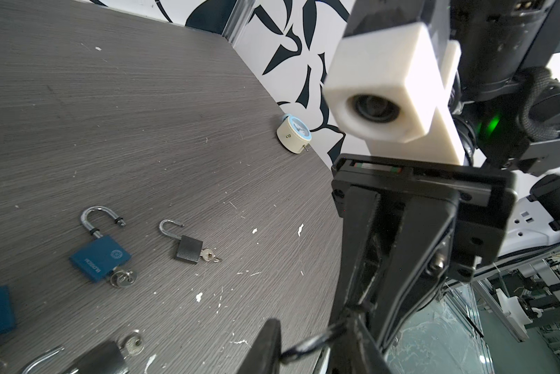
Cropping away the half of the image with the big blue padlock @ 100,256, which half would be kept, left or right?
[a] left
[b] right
b

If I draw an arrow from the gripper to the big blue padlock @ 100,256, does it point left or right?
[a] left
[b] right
a

